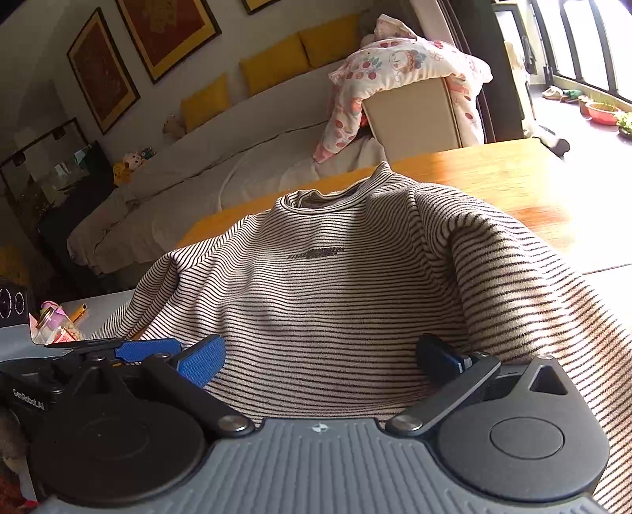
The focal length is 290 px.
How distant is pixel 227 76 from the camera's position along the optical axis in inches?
58.34

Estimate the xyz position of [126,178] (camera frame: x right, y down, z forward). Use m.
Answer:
(-1.624, -0.753, 2.016)

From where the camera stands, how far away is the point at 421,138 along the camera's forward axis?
729 mm

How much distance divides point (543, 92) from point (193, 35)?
3.420 m

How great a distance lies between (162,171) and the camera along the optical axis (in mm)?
1839

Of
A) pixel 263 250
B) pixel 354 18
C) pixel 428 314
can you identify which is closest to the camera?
pixel 428 314

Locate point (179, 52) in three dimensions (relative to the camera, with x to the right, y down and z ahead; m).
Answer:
(-0.938, -1.444, 1.416)

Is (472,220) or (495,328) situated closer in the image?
(495,328)

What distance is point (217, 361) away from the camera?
12.1cm

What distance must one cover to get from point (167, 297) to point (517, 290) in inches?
11.87

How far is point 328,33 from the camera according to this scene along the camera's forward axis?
114.6 centimetres

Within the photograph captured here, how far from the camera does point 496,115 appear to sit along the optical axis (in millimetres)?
973

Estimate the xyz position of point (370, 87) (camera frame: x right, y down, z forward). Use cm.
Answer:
(12.5, -45.1, 62.9)

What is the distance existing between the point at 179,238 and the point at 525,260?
4.464 feet

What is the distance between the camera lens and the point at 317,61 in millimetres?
1260

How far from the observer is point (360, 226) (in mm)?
256

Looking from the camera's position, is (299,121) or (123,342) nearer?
(123,342)

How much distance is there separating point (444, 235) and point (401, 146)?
719 millimetres

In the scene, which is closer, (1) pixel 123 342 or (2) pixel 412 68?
(1) pixel 123 342

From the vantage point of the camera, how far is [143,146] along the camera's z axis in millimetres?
1961

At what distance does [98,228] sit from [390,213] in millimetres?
2436

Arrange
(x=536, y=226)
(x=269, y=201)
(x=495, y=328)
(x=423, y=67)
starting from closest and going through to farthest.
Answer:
(x=495, y=328) < (x=536, y=226) < (x=269, y=201) < (x=423, y=67)

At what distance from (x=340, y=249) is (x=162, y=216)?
1.292 metres
